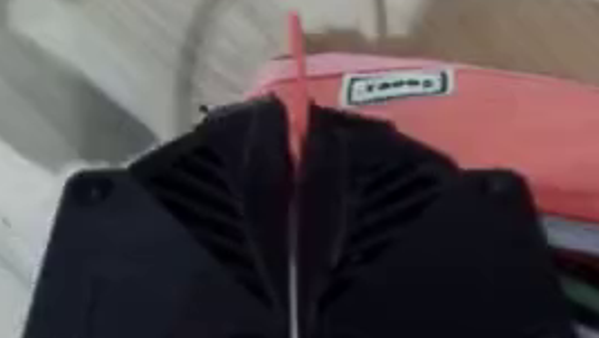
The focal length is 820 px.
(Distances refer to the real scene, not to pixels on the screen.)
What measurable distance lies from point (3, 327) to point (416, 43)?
0.219 m

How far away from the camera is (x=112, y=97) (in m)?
0.326

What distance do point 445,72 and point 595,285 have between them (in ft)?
0.299

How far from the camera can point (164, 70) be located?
1.049 ft

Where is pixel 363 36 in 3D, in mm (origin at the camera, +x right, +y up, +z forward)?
(24, 50, 304)

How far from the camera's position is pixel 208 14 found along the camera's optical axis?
0.310 meters

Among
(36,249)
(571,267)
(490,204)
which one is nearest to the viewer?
(490,204)

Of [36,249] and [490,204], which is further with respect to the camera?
[36,249]

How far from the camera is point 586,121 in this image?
0.784 ft

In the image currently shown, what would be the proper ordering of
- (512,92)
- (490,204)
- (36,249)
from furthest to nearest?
(36,249), (512,92), (490,204)

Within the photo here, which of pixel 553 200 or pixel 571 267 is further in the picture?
pixel 571 267

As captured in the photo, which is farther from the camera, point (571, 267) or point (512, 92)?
point (571, 267)

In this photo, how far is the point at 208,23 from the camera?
311 mm

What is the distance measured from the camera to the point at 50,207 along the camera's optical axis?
346 mm

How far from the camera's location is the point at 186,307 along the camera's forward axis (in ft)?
0.455

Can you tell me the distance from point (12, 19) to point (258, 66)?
10.2cm

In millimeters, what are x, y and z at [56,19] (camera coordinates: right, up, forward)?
(-97, 60, 320)

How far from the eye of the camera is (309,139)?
7.42 inches

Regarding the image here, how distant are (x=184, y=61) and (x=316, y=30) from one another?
54 mm

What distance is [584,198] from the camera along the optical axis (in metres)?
0.237

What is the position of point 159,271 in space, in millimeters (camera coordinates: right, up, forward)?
(-24, -18, 145)

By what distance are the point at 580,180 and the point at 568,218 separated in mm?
11

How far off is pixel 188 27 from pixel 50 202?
0.320 ft
